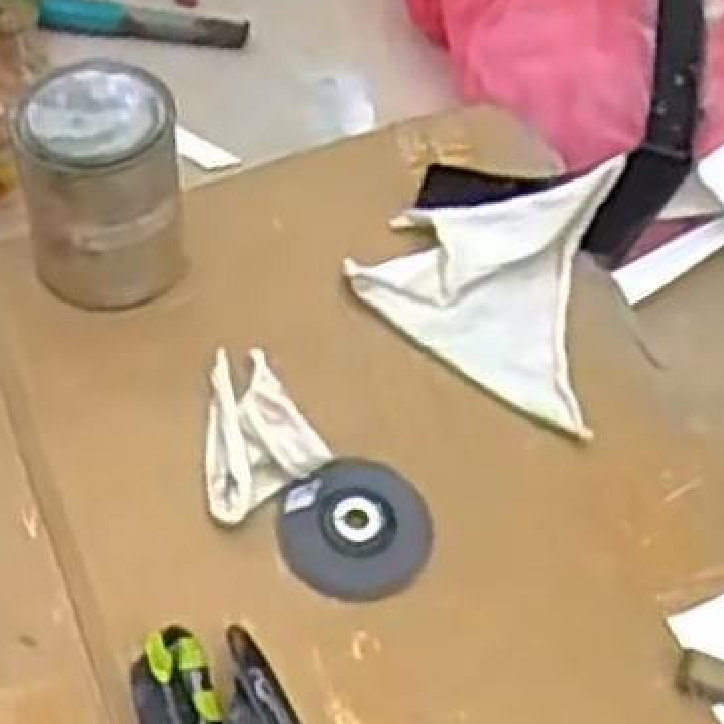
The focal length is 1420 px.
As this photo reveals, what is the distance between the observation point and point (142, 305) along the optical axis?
37.27 inches

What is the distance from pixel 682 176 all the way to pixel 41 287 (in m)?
0.448

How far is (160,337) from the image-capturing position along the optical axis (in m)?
0.933

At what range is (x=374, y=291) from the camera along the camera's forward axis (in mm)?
960

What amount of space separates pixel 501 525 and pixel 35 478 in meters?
0.291

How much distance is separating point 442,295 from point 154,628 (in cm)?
30.4

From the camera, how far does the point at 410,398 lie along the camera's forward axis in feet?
3.041

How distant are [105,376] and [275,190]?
7.29 inches

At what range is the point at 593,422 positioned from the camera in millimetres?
938

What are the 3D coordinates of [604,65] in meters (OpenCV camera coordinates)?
(0.182, -0.224, 1.096)

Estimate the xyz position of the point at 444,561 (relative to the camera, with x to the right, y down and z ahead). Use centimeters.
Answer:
(4.9, 12.1, 86.5)

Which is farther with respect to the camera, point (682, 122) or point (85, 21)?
point (85, 21)

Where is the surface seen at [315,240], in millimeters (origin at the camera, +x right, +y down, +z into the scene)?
(-32, -82, 968)

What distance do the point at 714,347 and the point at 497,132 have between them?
0.219 m

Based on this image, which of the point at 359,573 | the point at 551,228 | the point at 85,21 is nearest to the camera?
the point at 359,573

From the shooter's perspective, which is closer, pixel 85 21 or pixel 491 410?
pixel 491 410

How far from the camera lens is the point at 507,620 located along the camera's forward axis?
847mm

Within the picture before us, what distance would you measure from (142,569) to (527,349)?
0.297 meters

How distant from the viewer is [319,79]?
1.141 meters

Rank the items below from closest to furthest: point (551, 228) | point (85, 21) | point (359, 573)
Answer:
point (359, 573)
point (551, 228)
point (85, 21)

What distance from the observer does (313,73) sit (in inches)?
45.03

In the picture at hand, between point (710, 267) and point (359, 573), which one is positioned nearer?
point (359, 573)

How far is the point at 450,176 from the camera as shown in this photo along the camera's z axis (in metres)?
1.007
